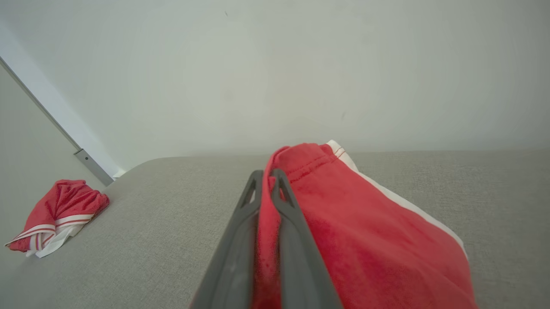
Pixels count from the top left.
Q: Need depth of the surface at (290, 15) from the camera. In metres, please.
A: ~0.367 meters
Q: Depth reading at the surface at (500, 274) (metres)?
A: ~0.144 meters
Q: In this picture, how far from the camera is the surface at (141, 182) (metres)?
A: ~0.477 meters
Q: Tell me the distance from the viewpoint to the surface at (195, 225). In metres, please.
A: ~0.288 meters
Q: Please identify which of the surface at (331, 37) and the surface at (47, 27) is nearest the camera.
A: the surface at (331, 37)
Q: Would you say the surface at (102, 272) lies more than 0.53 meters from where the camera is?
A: no
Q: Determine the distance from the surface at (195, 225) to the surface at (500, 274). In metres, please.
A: ~0.311 meters
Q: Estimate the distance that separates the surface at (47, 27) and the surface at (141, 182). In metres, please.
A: ~0.699 meters
